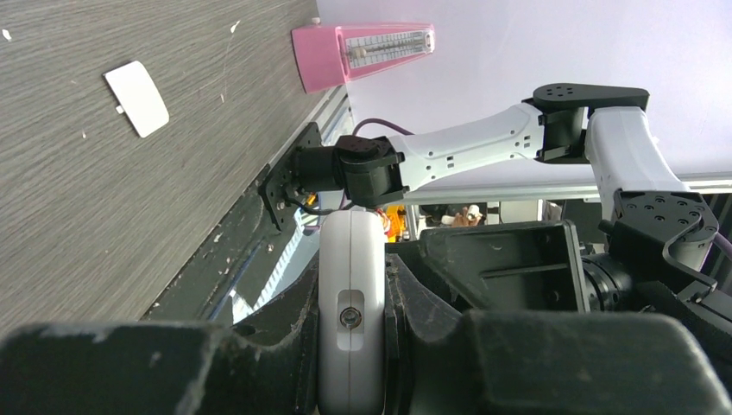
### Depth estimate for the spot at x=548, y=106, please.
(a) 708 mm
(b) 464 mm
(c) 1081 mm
b

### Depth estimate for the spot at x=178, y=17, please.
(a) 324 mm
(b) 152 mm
a

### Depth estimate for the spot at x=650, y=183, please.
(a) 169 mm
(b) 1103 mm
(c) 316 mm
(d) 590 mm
c

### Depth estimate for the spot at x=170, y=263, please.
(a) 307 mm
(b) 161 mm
a

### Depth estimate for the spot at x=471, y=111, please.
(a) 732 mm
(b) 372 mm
a

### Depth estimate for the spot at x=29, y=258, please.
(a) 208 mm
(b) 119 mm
a

